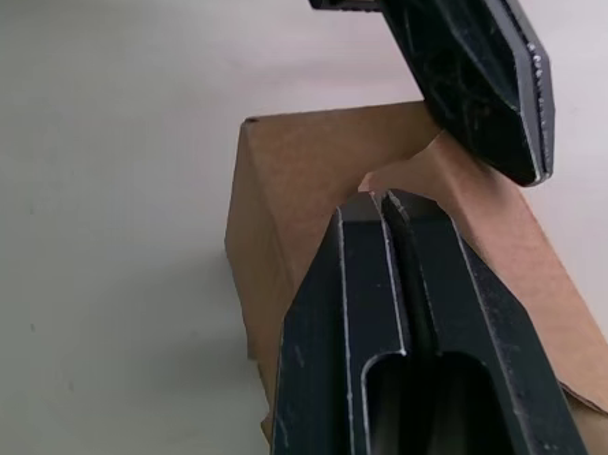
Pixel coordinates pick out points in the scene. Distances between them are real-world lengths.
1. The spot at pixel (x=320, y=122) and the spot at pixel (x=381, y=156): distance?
around 1.7 centimetres
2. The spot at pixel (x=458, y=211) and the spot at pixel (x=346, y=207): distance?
around 2.8 centimetres
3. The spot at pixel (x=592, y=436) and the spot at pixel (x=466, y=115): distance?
around 7.2 centimetres
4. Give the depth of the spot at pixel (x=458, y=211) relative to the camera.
around 11.1 centimetres
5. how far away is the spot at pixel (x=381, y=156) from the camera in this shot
around 12.6 centimetres
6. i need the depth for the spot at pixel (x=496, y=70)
around 11.7 centimetres
